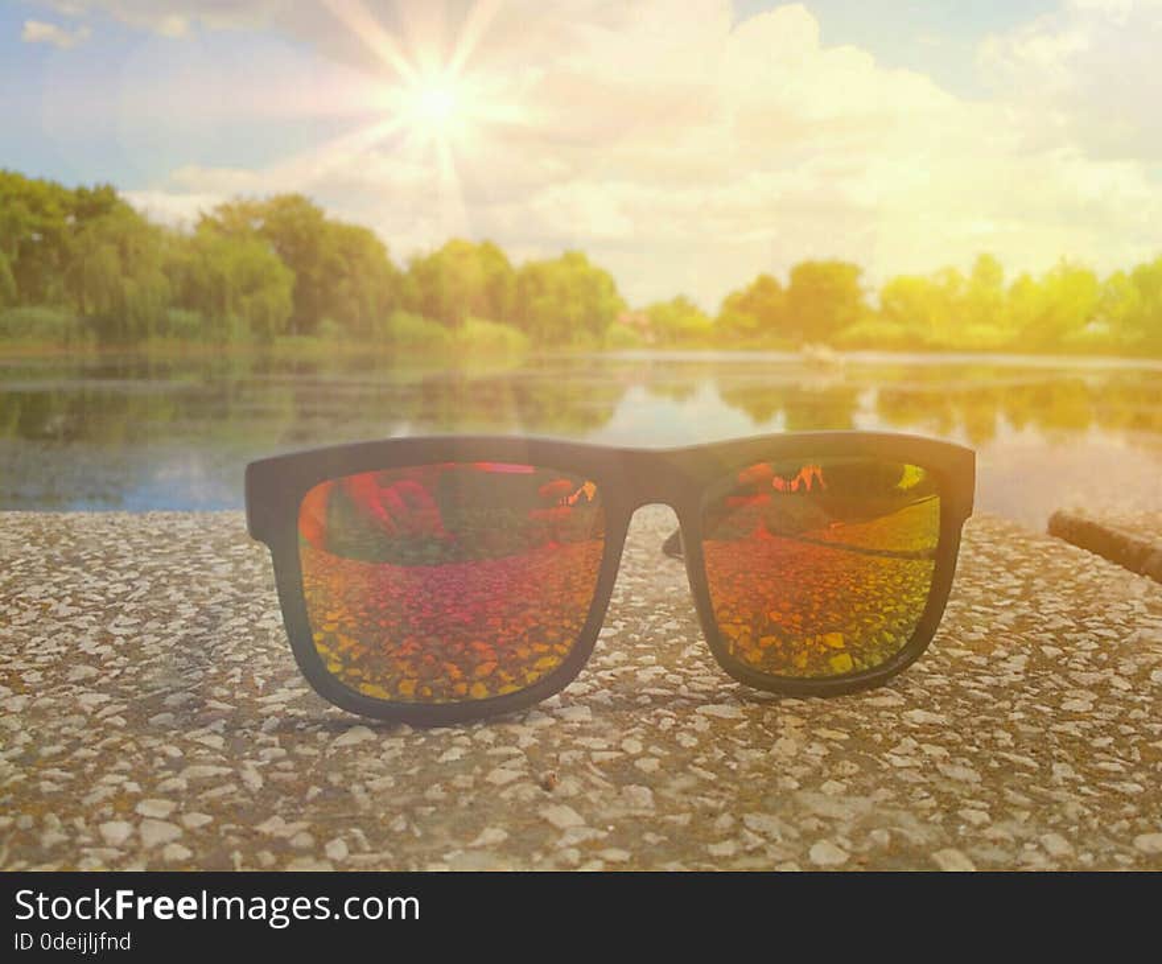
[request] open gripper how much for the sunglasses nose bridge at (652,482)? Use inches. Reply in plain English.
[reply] Measured across, the sunglasses nose bridge at (652,482) comes to 0.6 inches.
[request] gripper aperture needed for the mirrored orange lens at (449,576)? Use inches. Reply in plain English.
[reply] The mirrored orange lens at (449,576) has a width of 2.2 inches.
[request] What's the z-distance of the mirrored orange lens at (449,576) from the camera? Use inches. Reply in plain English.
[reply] The z-distance from the camera to the mirrored orange lens at (449,576) is 10.5 inches.
